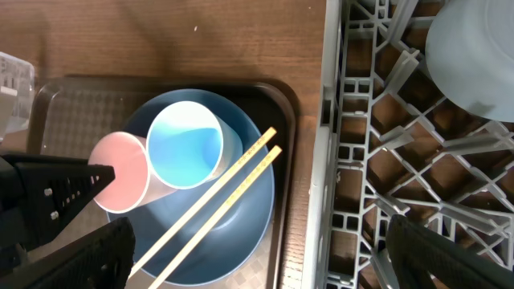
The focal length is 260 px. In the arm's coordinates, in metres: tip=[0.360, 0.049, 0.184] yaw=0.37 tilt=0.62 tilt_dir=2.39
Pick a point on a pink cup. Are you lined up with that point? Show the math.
Pink cup: pixel (136, 188)
Where the gripper would land if lowered straight down: (309, 197)
Gap right in the picture ≈ -0.149 m
Gap up in the picture ≈ 0.011 m
Picture right, in the arm's axes = (cos(yaw), sin(yaw)) = (cos(0.37), sin(0.37)) = (0.932, 0.362)
Picture up, in the arm's axes = (-sin(yaw), cos(yaw)) = (-0.362, 0.932)
Move = gap right × picture right + gap up × picture up = -0.149 × (0.932, 0.362) + 0.011 × (-0.362, 0.932) = (-0.143, -0.044) m
Goal = tip + move = (0.360, 0.049) + (-0.143, -0.044) = (0.217, 0.005) m
Length of the move = √((-0.143)² + (-0.044)²) = 0.150 m
Lined up (within 0.02 m)? 0.150 ≥ 0.02, so no
